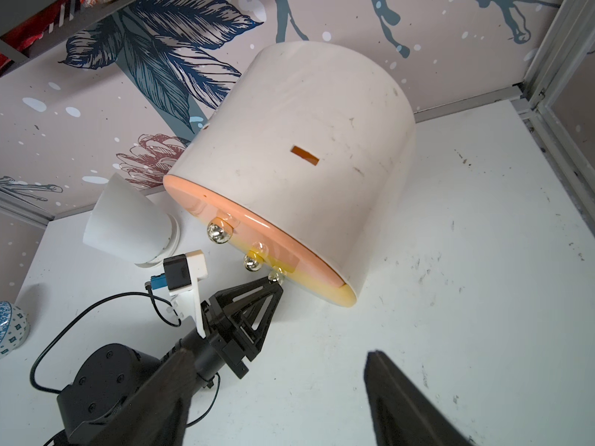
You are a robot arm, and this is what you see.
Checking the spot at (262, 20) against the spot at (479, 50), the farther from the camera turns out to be the spot at (479, 50).
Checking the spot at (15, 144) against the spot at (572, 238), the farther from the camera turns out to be the spot at (15, 144).
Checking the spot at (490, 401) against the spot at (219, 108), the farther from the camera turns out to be the spot at (490, 401).
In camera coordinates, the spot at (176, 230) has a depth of 19.5in.
